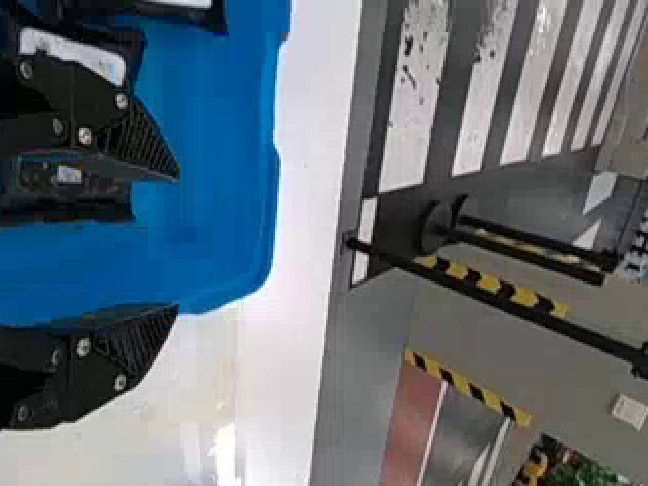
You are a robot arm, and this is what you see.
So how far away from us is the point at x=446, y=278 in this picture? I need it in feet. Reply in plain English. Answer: The camera is 5.5 feet from the point at x=446, y=278.
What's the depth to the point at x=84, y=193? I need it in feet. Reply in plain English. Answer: Estimated at 0.9 feet.
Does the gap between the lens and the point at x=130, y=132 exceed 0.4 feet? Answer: Yes.
